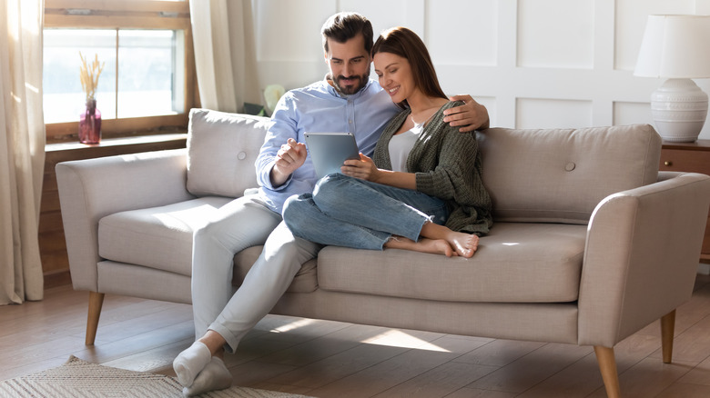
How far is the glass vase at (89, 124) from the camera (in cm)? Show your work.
Endpoints: (91, 98), (89, 144)
Real span ≈ 21.1 cm
Span in pixels = √((91 - 89)² + (144 - 98)²) = 46 px
Focal length ≈ 900 px
Depth = focal length · real span / span in pixels = 900 · 21.1 / 46 = 412.8 cm
